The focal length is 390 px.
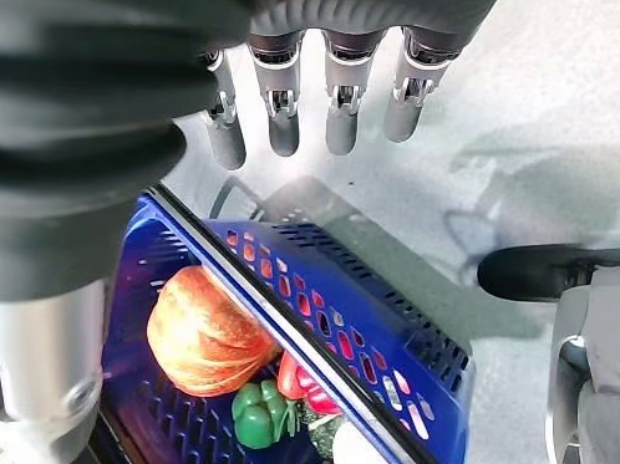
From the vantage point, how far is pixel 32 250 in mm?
54

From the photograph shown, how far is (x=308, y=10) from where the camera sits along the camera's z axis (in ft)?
0.275

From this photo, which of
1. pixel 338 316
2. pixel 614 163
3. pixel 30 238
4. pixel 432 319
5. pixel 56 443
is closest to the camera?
pixel 30 238

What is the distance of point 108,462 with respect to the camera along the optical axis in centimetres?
43.3

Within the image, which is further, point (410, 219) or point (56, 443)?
point (410, 219)

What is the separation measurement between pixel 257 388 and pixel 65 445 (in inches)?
18.03

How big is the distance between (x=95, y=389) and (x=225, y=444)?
0.491 m

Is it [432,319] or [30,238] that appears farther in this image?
[432,319]

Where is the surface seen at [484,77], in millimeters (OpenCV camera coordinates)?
(245, -215, 566)

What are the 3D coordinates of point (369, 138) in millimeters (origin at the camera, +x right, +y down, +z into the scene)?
(97, -152, 654)

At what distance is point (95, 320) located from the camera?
70 mm

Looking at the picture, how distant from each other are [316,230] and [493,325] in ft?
0.980

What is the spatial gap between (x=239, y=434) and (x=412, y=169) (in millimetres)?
452

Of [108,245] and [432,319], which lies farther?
[432,319]

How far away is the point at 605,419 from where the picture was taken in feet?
0.561

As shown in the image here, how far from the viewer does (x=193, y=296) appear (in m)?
0.439

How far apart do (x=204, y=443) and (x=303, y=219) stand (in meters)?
0.389

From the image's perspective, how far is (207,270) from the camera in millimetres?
466

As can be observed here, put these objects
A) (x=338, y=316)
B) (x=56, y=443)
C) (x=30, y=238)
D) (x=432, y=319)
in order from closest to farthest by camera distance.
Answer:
(x=30, y=238), (x=56, y=443), (x=338, y=316), (x=432, y=319)

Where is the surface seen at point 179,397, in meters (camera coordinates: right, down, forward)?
(-0.175, 0.224, 0.529)

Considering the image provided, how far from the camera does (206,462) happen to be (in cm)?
47.7

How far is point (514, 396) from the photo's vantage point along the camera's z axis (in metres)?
0.569

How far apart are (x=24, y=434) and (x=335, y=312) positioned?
0.323m
